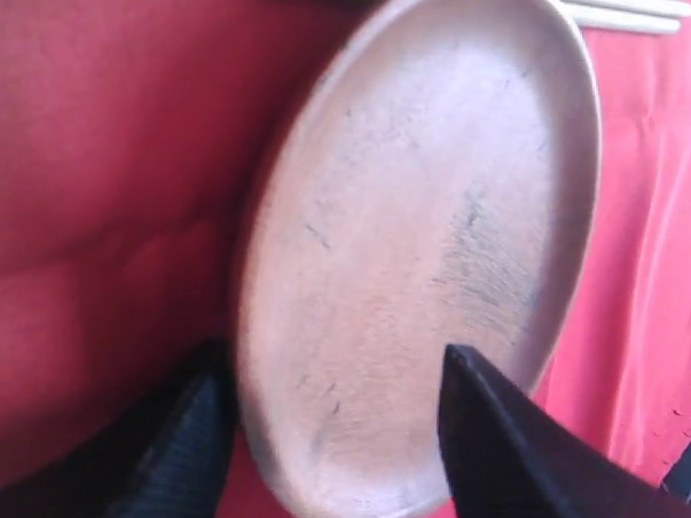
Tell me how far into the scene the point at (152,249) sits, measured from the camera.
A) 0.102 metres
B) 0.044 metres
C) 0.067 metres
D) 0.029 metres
A
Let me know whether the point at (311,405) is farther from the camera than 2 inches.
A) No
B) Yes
B
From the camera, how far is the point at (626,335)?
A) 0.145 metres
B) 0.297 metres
B
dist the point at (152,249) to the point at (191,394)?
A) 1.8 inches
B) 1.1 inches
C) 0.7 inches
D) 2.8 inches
B
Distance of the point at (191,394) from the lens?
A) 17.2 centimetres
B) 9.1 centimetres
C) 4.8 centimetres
B
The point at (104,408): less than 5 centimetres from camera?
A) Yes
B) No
B
